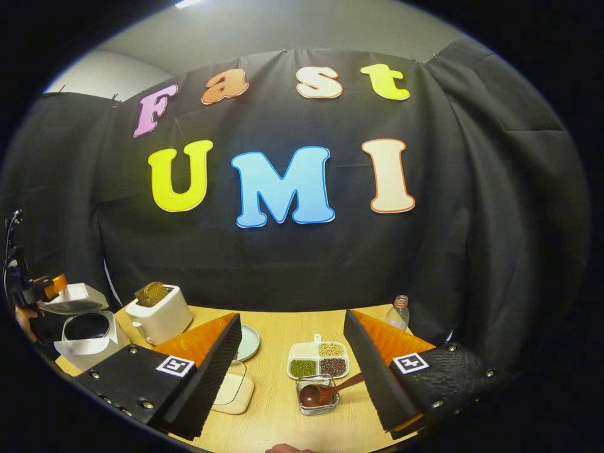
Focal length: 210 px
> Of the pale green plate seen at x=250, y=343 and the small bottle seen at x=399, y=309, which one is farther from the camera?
In this photo, of the small bottle seen at x=399, y=309 and the pale green plate seen at x=250, y=343, the more distant one is the pale green plate.
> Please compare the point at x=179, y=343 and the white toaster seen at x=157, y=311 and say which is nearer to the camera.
Of the point at x=179, y=343 and the white toaster seen at x=157, y=311, the one in front from the camera's view is the point at x=179, y=343.
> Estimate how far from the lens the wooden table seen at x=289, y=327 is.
Seen from the camera, the wooden table seen at x=289, y=327 lies at a depth of 57.1 centimetres.
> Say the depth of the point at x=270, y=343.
Along the camera's viewing axis, the point at x=270, y=343 is 49.2 centimetres out.
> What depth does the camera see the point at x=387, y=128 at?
In camera coordinates, the point at x=387, y=128 has a depth of 62.9 centimetres.
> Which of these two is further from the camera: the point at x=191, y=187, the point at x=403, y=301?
Depth comparison of the point at x=191, y=187 and the point at x=403, y=301: the farther is the point at x=191, y=187.
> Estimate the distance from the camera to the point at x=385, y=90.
The point at x=385, y=90 lies at roughly 60.9 centimetres from the camera.
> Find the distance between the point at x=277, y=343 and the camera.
From the lens, the point at x=277, y=343 is about 49.3 centimetres away.
